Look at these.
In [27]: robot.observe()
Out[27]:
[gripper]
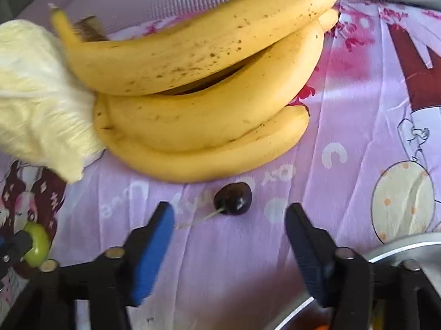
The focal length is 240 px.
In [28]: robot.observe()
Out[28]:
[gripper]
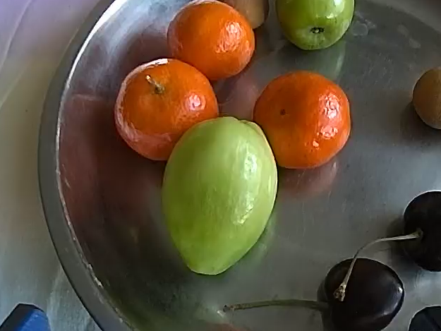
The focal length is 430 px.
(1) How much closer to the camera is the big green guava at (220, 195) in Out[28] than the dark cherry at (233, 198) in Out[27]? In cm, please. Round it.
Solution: 2
